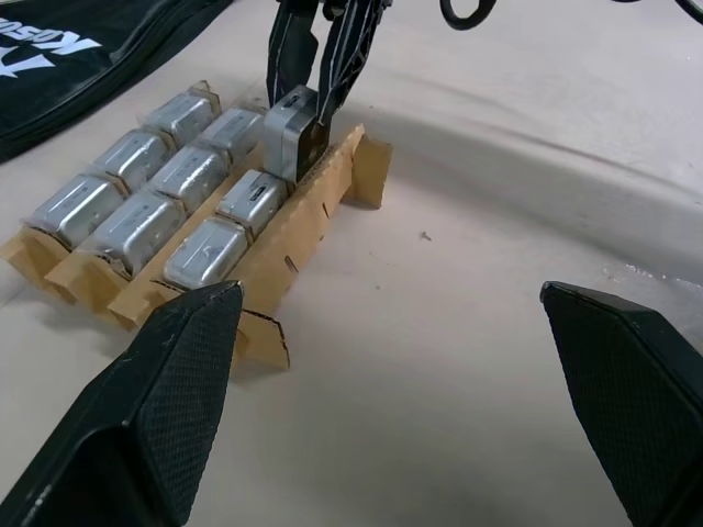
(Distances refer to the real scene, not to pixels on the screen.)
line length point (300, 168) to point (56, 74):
26.0 cm
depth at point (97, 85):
36.1 cm
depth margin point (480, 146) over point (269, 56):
9.0 cm
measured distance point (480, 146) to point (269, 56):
17.4 cm
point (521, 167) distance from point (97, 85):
35.0 cm
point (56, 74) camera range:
35.2 cm
